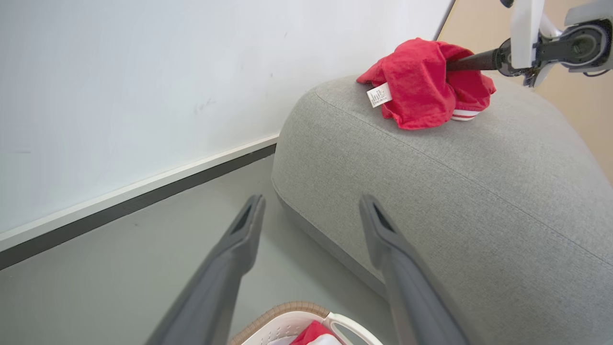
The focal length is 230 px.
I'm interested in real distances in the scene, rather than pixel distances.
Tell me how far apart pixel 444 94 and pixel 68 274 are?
66.7 cm

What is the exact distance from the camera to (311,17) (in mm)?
588

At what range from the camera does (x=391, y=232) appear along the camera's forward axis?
0.08 meters

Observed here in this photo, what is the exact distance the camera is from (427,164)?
1.007 ft

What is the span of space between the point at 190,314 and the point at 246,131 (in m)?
0.63

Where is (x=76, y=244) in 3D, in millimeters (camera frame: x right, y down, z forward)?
(-436, 116, 422)

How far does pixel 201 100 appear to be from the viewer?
0.49 metres

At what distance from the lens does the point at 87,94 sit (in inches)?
13.24

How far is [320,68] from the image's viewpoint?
0.73m

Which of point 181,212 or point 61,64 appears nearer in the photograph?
point 61,64

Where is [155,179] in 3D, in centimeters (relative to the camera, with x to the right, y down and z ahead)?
(-32.6, -0.7, 49.8)

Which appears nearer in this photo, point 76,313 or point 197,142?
point 76,313

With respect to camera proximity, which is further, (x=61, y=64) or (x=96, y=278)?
(x=96, y=278)

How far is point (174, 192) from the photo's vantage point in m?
0.56

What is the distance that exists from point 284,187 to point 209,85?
0.27 metres

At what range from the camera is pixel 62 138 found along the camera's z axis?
0.34m

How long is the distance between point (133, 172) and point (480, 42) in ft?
5.41
